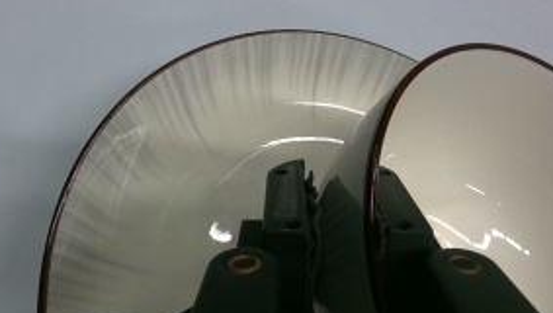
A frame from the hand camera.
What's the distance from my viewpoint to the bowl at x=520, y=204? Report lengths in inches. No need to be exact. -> Depth: 7 inches.
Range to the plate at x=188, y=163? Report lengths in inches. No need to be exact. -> It's about 5 inches away.
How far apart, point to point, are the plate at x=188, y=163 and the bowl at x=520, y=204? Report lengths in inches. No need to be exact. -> Estimated: 5 inches.
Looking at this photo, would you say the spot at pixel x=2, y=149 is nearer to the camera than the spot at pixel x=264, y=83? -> yes
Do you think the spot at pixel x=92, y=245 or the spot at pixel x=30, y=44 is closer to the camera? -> The spot at pixel x=92, y=245 is closer to the camera.
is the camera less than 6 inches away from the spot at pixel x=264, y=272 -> yes
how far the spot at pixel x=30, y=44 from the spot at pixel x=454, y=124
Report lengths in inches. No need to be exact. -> Looks like 6 inches.
